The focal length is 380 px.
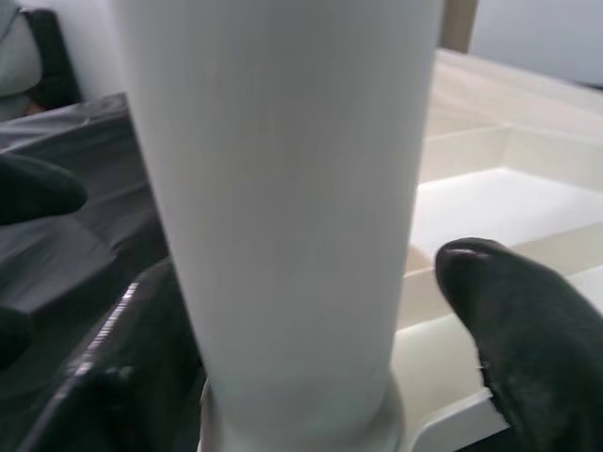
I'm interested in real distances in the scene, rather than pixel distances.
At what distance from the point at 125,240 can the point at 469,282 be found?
29.1cm

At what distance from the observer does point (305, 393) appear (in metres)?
0.062

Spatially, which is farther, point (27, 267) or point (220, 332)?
point (27, 267)

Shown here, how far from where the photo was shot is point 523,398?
0.064 m

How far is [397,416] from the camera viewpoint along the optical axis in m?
0.076

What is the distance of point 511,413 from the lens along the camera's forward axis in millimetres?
67

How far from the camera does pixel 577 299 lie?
2.64 inches

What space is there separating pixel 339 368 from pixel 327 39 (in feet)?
0.156

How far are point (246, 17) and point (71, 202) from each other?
0.399 feet

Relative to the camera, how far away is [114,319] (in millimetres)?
62

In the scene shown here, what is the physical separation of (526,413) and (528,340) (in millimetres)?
12

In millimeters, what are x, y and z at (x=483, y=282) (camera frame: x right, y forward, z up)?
(37, 76, -12)

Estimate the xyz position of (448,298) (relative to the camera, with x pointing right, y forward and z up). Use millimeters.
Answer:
(35, 90, -18)

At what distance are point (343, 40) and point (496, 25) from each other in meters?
0.502

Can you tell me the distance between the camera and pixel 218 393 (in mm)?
68

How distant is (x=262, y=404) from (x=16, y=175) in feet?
0.371

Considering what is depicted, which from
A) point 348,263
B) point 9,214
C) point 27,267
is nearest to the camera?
point 348,263

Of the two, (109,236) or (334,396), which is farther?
(109,236)

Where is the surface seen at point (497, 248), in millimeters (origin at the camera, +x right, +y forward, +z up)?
(42, 81, -6)

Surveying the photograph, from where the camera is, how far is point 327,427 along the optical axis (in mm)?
66

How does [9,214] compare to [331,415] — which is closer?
[331,415]

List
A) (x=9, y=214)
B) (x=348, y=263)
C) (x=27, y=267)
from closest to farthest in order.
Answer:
(x=348, y=263) → (x=9, y=214) → (x=27, y=267)

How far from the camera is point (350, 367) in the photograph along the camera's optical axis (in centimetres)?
6.1
